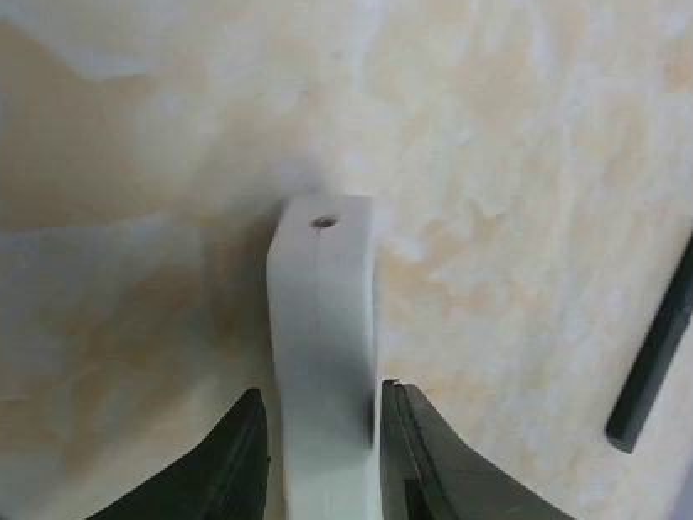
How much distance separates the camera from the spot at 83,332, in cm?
Its depth is about 12.7 centimetres.
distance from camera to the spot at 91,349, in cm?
I'd estimate 12.9 centimetres.
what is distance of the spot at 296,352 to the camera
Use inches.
It's roughly 5.7 inches from the lens.
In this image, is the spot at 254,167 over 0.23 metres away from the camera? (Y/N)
N
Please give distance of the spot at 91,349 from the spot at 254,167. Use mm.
Straight line: 49 millimetres.
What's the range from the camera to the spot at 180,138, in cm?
The depth is 13.3 centimetres.
